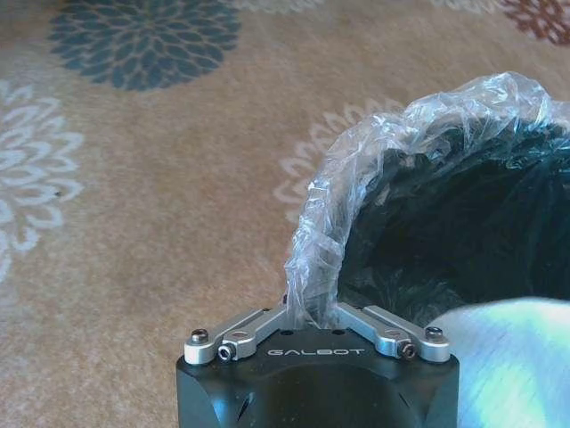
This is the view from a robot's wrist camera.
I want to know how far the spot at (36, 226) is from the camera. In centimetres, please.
I'd estimate 51.0 centimetres.

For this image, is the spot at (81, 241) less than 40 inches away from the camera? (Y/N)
Y

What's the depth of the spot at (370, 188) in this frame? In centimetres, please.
The spot at (370, 188) sits about 17.8 centimetres away.

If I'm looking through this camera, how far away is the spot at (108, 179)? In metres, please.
Estimated at 0.556 metres.

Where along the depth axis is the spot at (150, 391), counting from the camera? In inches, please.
Looks like 16.9 inches.

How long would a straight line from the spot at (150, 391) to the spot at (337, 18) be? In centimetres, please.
Around 80.6 centimetres, point to point.

